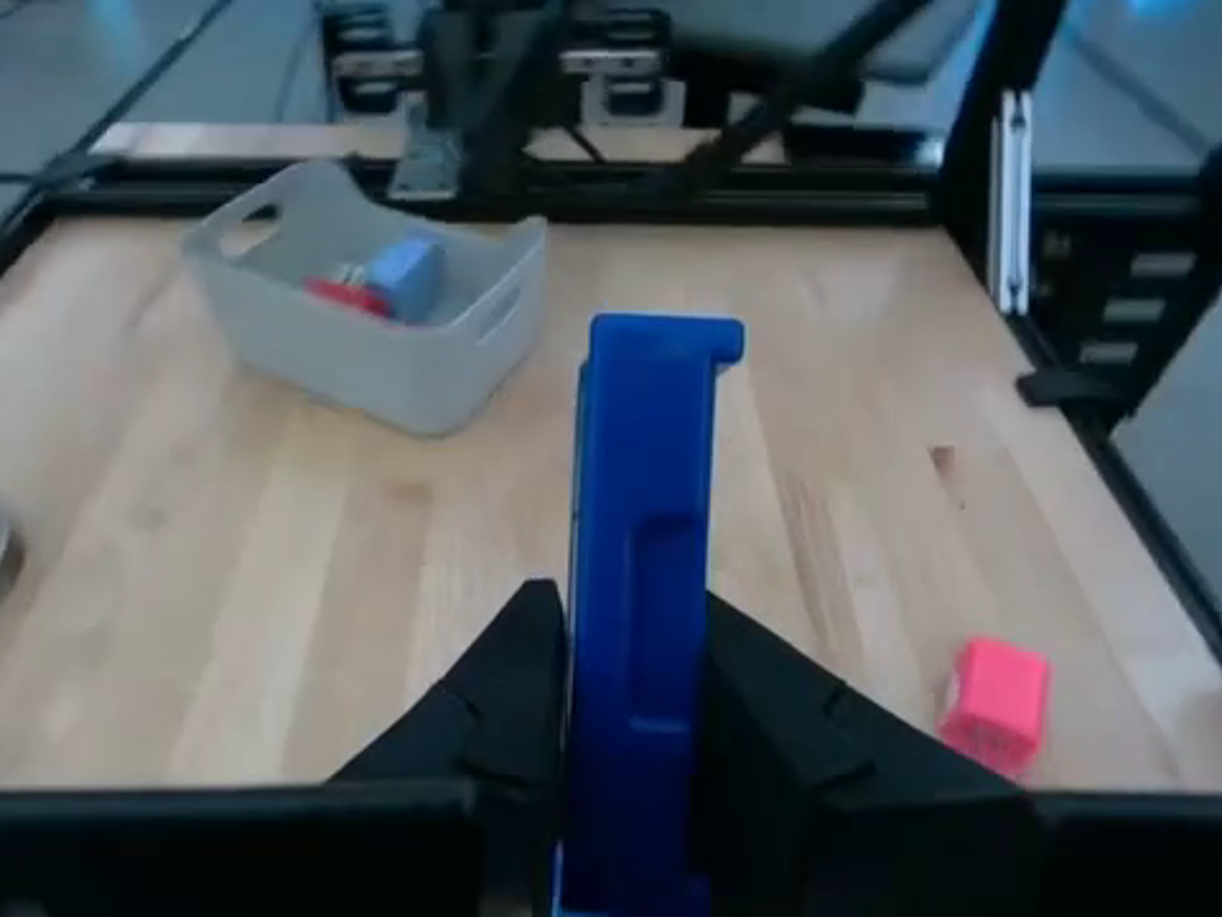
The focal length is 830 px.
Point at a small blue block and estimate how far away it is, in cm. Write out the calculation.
Location: (406, 268)
Edges: (367, 280), (439, 280)
Span in pixels = 439 - 367 = 72 px
True span ≈ 5.0 cm
Depth = focal length × true span / span in pixels = 830 × 5.0 / 72 = 57.6 cm
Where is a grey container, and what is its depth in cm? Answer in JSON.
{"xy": [416, 373], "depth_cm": 44.9}
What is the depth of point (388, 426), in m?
0.50
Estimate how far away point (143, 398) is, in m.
0.53
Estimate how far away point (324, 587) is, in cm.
41.9
